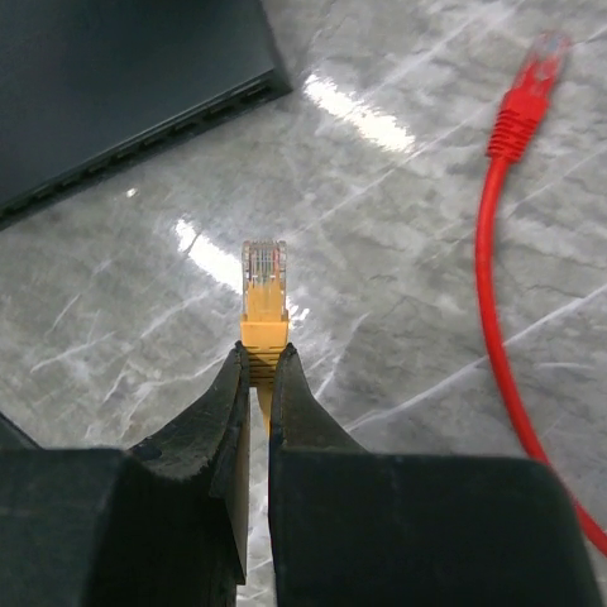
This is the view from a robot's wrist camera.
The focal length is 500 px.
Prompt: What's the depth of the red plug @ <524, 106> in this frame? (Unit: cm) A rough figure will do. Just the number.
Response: 16

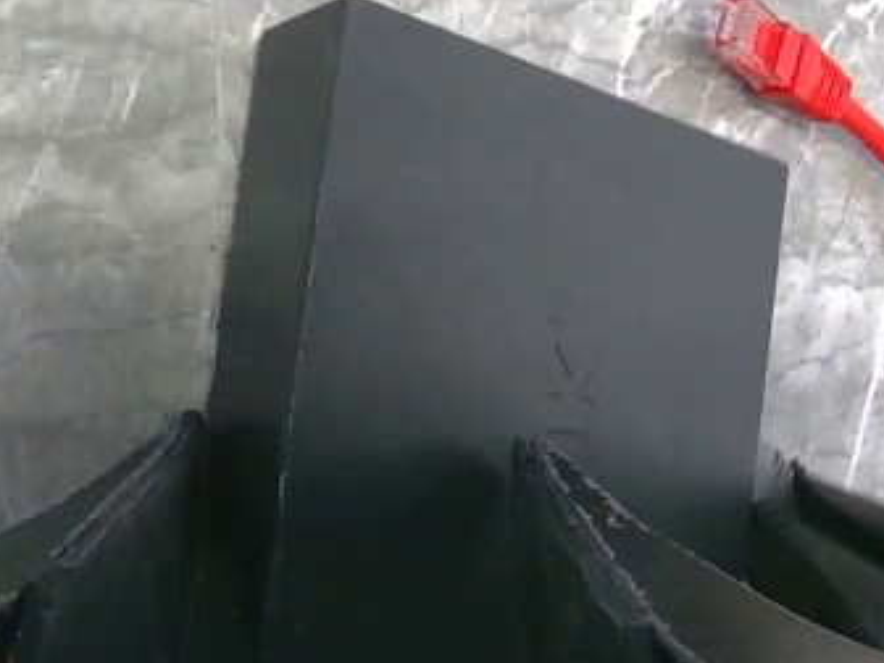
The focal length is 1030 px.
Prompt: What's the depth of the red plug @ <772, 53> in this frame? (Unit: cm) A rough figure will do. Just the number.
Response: 21

